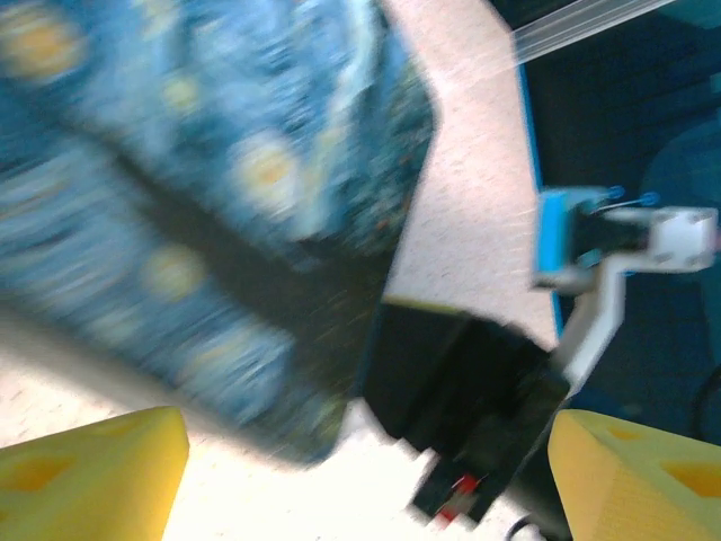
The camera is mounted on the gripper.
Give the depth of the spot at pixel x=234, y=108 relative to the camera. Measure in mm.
113mm.
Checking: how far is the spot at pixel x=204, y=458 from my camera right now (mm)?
172mm.
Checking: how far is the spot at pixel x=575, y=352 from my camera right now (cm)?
16cm.
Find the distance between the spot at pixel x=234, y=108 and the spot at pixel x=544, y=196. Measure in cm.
12cm.
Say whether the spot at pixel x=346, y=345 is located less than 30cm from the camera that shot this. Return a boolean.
True
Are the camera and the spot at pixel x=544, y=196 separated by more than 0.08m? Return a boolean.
True
